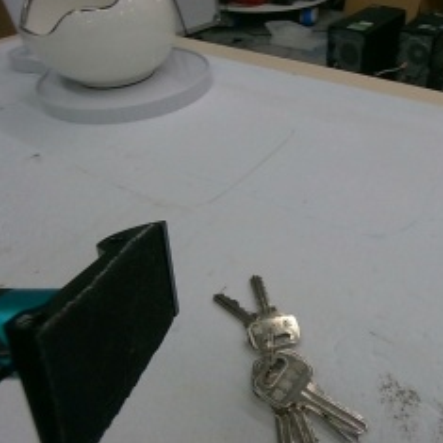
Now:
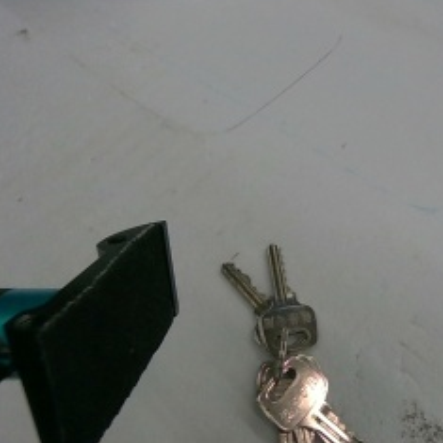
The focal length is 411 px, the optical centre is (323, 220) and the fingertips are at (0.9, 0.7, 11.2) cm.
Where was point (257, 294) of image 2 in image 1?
[245, 312]
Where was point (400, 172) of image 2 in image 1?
[352, 213]
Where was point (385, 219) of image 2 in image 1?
[345, 247]
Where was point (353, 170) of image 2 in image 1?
[314, 216]
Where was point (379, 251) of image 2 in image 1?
[343, 269]
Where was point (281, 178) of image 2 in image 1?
[257, 228]
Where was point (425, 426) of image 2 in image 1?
[400, 392]
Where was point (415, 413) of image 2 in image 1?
[390, 383]
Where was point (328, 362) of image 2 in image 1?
[312, 355]
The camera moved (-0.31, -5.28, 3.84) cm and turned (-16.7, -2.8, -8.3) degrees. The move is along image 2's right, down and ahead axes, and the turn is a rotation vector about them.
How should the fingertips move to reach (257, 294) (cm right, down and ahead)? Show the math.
Match in image 1: (245, 312)
Lens distortion: small
With the camera's turn undone = (245, 312) rotated by (16.7, 2.8, 8.3) degrees = (263, 180)
Shift in y = 180 - 294 = -114 px
Pixels from centre = 180 - 220 = -40 px
Depth = (focal length × move down - pixels from centre × move ahead) / shift = (411 × (-5.28) - (-40) × 3.84) / (-114) = (-2170.08 - (-153.6)) / (-114) = -2016.48 / (-114) = 17.7 cm
Right of the camera = (x - centre x) × depth / focal length = (257 - 323) × 17.7 / 411 = -2.8 cm
Down from the camera = (y - centre y) × depth / focal length = (294 - 220) × 17.7 / 411 = 3.2 cm
Offset = (right, down, depth) - fingertips = (-2.8, 3.2, 17.7) - (0.9, 0.7, 11.2) = (-3.7, 2.5, 6.5) cm
Between the fingers? no
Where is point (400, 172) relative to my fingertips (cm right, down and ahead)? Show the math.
Match in image 1: (352, 213)
Lens distortion: small
With the camera's turn undone = (352, 213) rotated by (16.7, 2.8, 8.3) degrees = (384, 95)
Shift in y = 95 - 172 = -77 px
Pixels from centre = 95 - 220 = -125 px
Depth = (focal length × move down - pixels from centre × move ahead) / shift = (411 × (-5.28) - (-125) × 3.84) / (-77) = (-2170.08 - (-480)) / (-77) = -1690.08 / (-77) = 21.9 cm
Right of the camera = (x - centre x) × depth / focal length = (400 - 323) × 21.9 / 411 = 4.1 cm
Down from the camera = (y - centre y) × depth / focal length = (172 - 220) × 21.9 / 411 = -2.6 cm
Offset = (right, down, depth) - fingertips = (4.1, -2.6, 21.9) - (0.9, 0.7, 11.2) = (3.2, -3.3, 10.7) cm
Between the fingers? no
